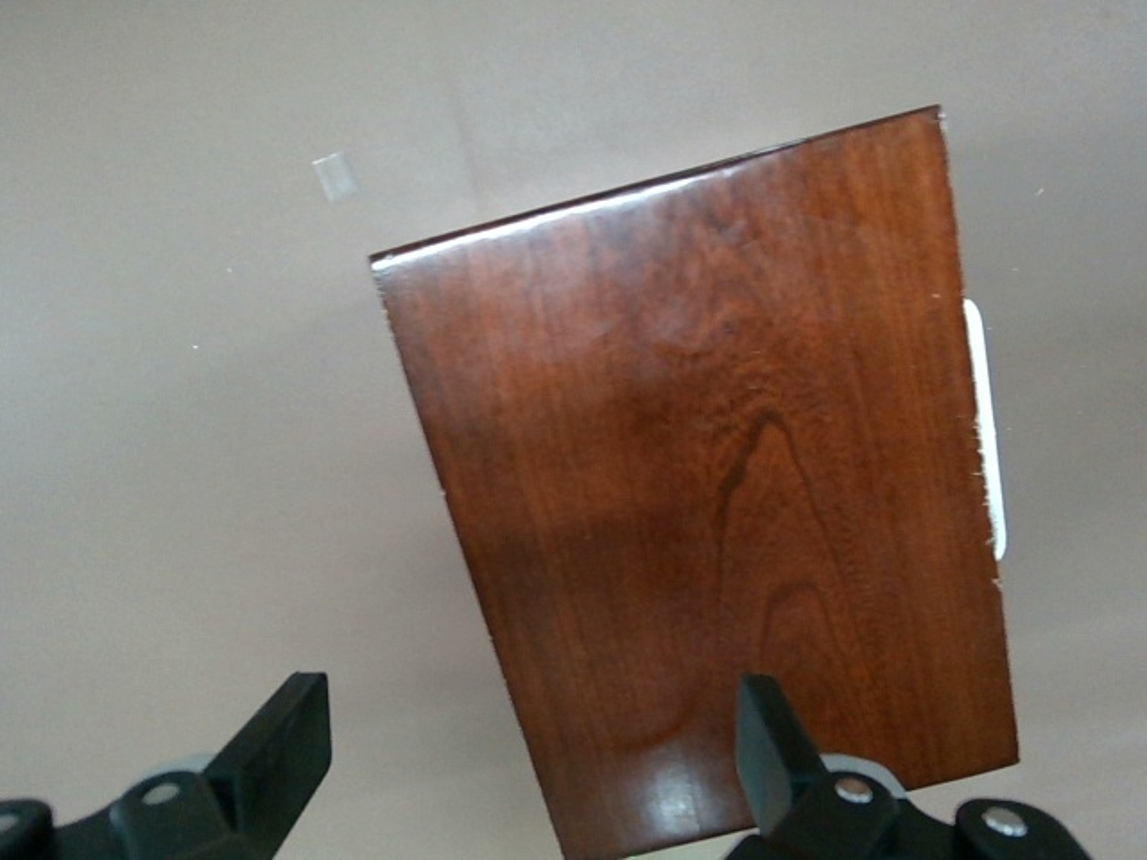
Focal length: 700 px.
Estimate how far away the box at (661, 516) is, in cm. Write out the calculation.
True span ≈ 25.3 cm
Edges: (467, 568), (977, 434)
Span in the image = √((977 − 467)² + (568 − 434)²) = 527 px
Depth = focal length × true span ÷ span in the image = 700 × 25.3 ÷ 527 = 33.6 cm
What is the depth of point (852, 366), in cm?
32.0
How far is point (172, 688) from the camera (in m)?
0.58
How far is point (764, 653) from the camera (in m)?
0.35
